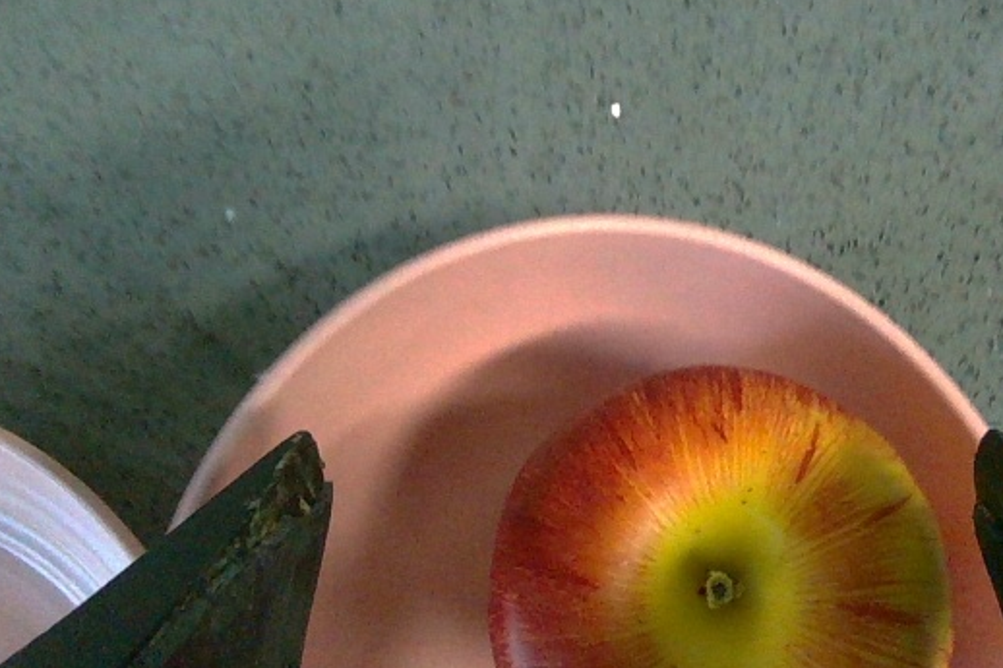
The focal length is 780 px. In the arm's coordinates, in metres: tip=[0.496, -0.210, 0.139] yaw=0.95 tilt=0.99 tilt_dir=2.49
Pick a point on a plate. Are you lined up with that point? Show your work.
Plate: pixel (33, 541)
Where the gripper would land if lowered vertically: (627, 451)
Gap right in the picture: about -0.107 m
Gap up in the picture: about -0.007 m
Picture right, in the arm's axes = (cos(yaw), sin(yaw)) = (cos(0.95), sin(0.95)) = (0.582, 0.813)
Picture up, in the arm's axes = (-sin(yaw), cos(yaw)) = (-0.813, 0.582)
Move = gap right * picture right + gap up * picture up = -0.107 * (0.582, 0.813) + (-0.007) * (-0.813, 0.582) = (-0.057, -0.091) m
New position = tip + move = (0.496, -0.210) + (-0.057, -0.091) = (0.439, -0.301) m
Distance to move = sqrt((-0.057)^2 + (-0.091)^2) = 0.107 m
Lined up (within 0.02 m)? 0.107 >= 0.02, so no
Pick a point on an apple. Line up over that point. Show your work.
Apple: pixel (717, 558)
Where the gripper would land if lowered vertically: (627, 451)
Gap right in the picture: about 0.011 m
Gap up in the picture: about -0.014 m
Picture right, in the arm's axes = (cos(yaw), sin(yaw)) = (cos(0.95), sin(0.95)) = (0.582, 0.813)
Picture up, in the arm's axes = (-sin(yaw), cos(yaw)) = (-0.813, 0.582)
Move = gap right * picture right + gap up * picture up = 0.011 * (0.582, 0.813) + (-0.014) * (-0.813, 0.582) = (0.018, 0.001) m
New position = tip + move = (0.496, -0.210) + (0.018, 0.001) = (0.514, -0.209) m
Distance to move = sqrt(0.018^2 + 0.001^2) = 0.018 m
Lined up to begin with (within 0.02 m)? 0.018 < 0.02, so yes
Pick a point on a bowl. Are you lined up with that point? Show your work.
Bowl: pixel (442, 370)
Where the gripper would land if lowered vertically: (627, 451)
Gap right in the picture: about -0.030 m
Gap up in the picture: about 0.023 m
Picture right, in the arm's axes = (cos(yaw), sin(yaw)) = (cos(0.95), sin(0.95)) = (0.582, 0.813)
Picture up, in the arm's axes = (-sin(yaw), cos(yaw)) = (-0.813, 0.582)
Move = gap right * picture right + gap up * picture up = -0.030 * (0.582, 0.813) + 0.023 * (-0.813, 0.582) = (-0.036, -0.011) m
New position = tip + move = (0.496, -0.210) + (-0.036, -0.011) = (0.460, -0.221) m
Distance to move = sqrt((-0.036)^2 + (-0.011)^2) = 0.038 m
Lined up (within 0.02 m)? 0.038 >= 0.02, so no
